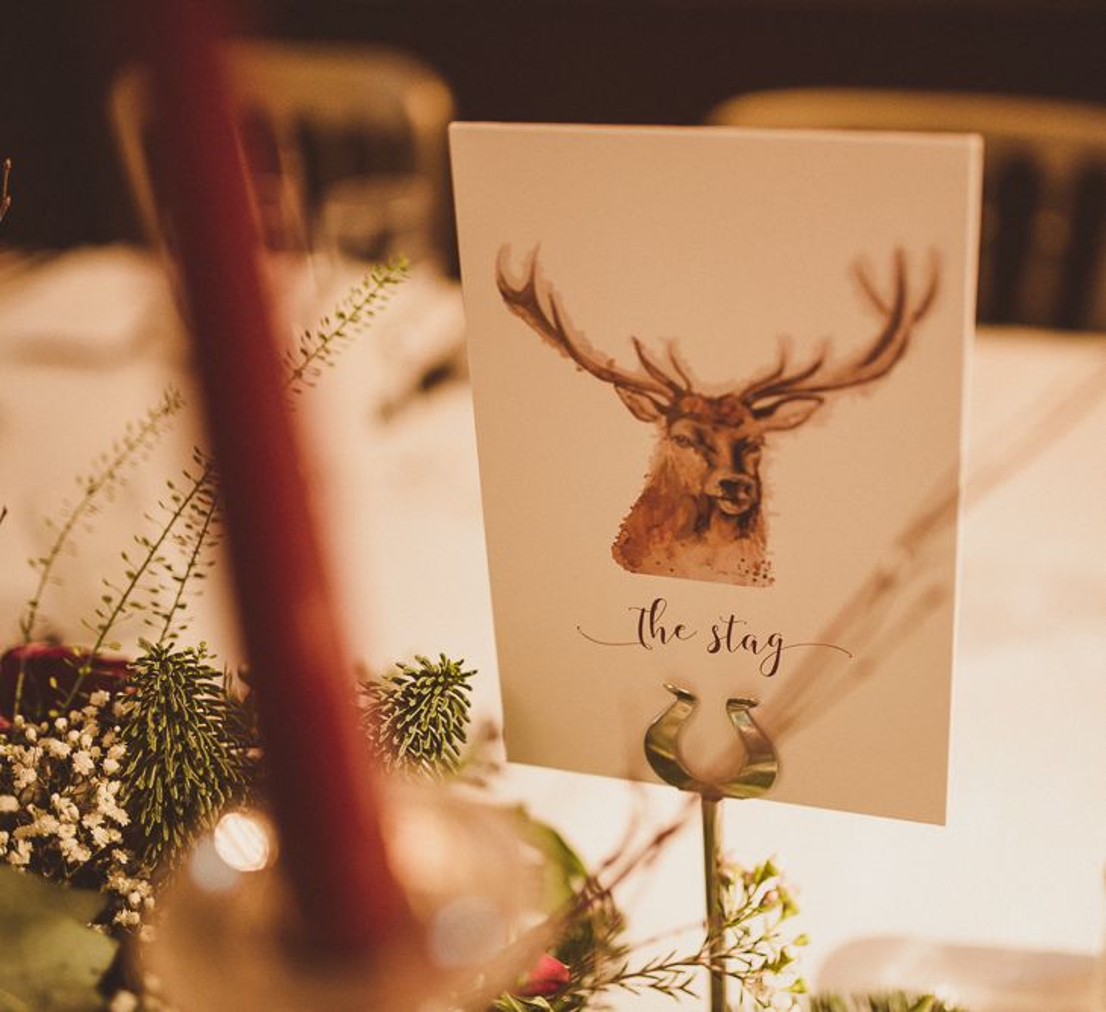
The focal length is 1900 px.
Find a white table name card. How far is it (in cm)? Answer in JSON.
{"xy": [724, 440], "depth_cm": 45.0}
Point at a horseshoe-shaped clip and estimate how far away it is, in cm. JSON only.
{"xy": [679, 771], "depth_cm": 48.4}
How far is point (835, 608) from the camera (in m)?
0.460
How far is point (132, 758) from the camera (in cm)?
48.3
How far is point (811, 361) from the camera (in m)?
0.432
